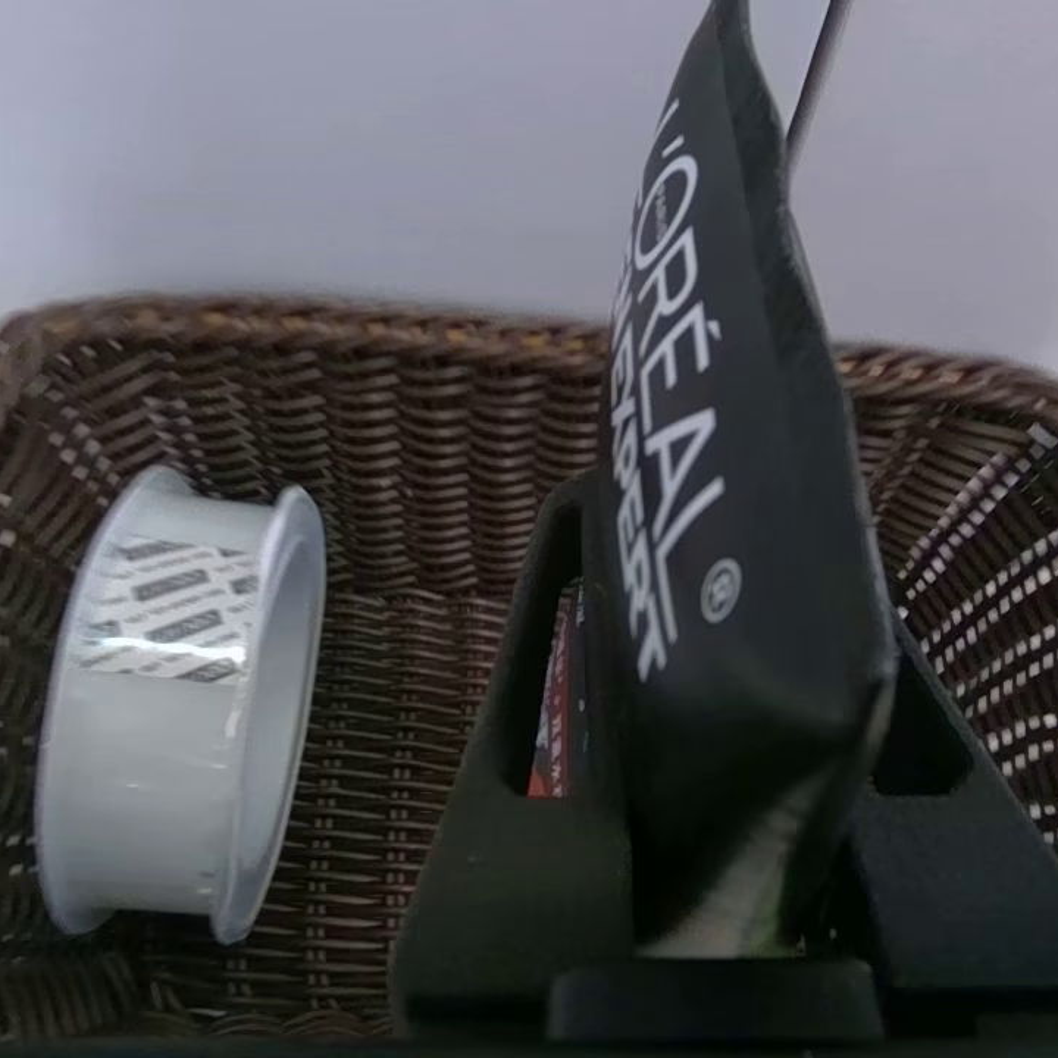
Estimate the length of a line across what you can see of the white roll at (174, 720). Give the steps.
True size ≈ 8.8 cm
Edge pixels: (146, 911), (209, 498)
Size in pixels = √((209 − 146)² + (911 − 498)²) = 418 px
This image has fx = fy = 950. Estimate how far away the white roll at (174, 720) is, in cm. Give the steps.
Distance from the camera = focal length × true size ÷ size in pixels = 950 × 8.8 ÷ 418 = 20.0 cm
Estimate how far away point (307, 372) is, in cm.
25.1
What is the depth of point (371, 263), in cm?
24.1
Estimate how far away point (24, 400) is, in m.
0.229
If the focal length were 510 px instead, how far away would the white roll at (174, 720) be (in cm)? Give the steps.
Distance from the camera = focal length × true size ÷ size in pixels = 510 × 8.8 ÷ 418 = 10.7 cm
